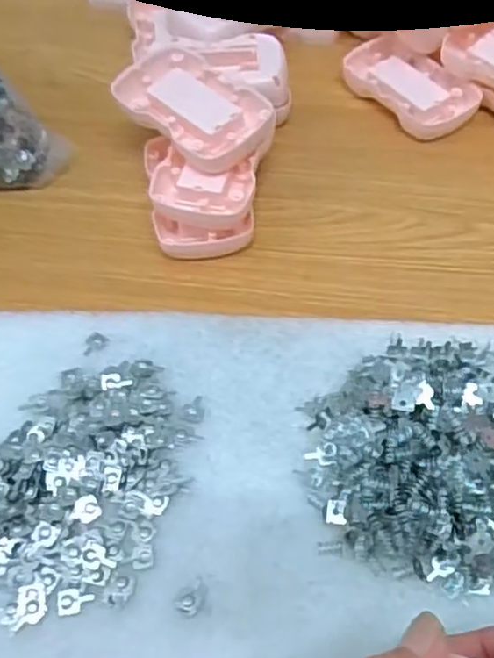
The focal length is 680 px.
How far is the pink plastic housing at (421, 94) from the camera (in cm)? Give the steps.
Edges: (347, 53), (463, 124)
Actual size: about 8.9 cm
Size in the image = sqrt((463 - 347)^2 + (124 - 53)^2) = 136 px
Distance from the camera = focal length * actual size / size in the image = 680 * 8.9 / 136 = 44.5 cm
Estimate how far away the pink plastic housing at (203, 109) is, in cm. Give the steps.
Edges: (138, 60), (254, 151)
Actual size: about 8.3 cm
Size in the image = sqrt((254 - 138)^2 + (151 - 60)^2) = 147 px
Distance from the camera = focal length * actual size / size in the image = 680 * 8.3 / 147 = 38.4 cm
